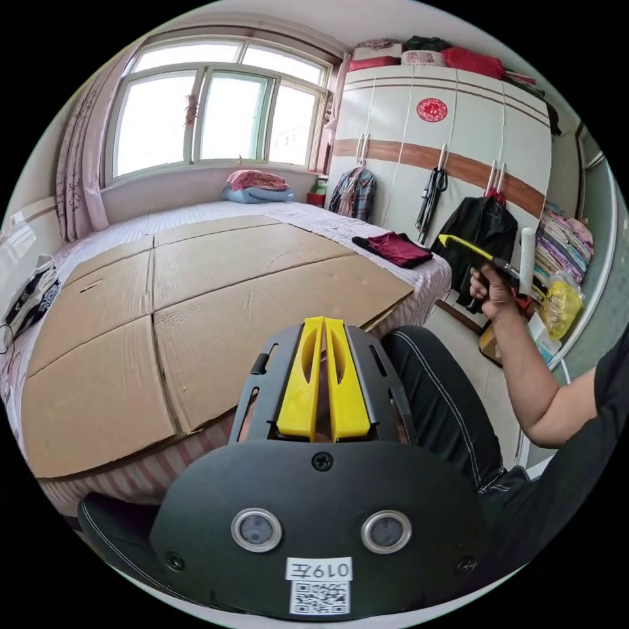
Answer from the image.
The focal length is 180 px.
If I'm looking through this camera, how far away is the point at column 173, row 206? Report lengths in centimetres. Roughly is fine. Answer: I'd say 160 centimetres.
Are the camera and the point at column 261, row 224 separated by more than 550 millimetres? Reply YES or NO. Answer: YES
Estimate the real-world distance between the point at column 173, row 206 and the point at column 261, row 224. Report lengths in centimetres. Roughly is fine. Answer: ~176 centimetres
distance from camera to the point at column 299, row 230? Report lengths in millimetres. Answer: About 961 millimetres.
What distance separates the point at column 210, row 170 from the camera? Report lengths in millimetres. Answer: The camera is 1666 millimetres from the point at column 210, row 170.
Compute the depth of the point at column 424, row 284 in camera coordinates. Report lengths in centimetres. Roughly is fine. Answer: About 73 centimetres from the camera.
